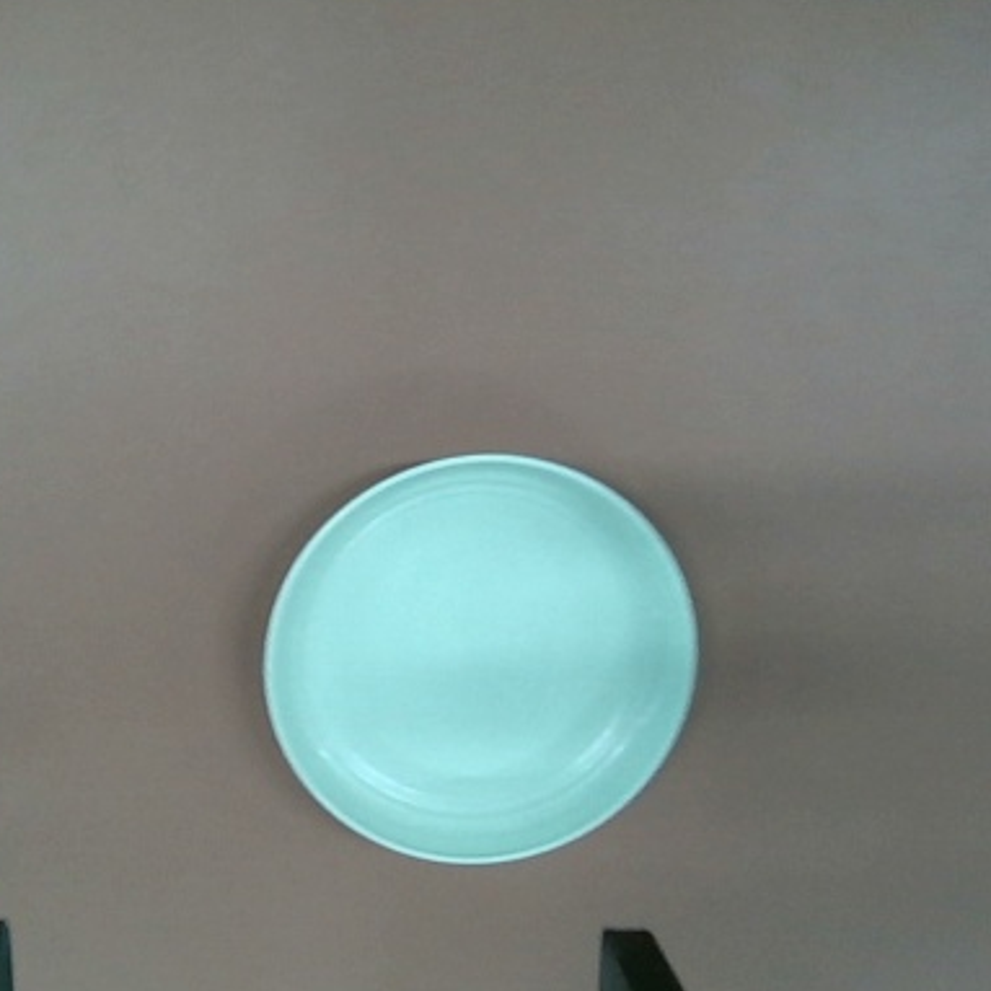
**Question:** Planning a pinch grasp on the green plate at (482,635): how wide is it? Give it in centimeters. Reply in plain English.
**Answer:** For the green plate at (482,635), the width is 20 cm.

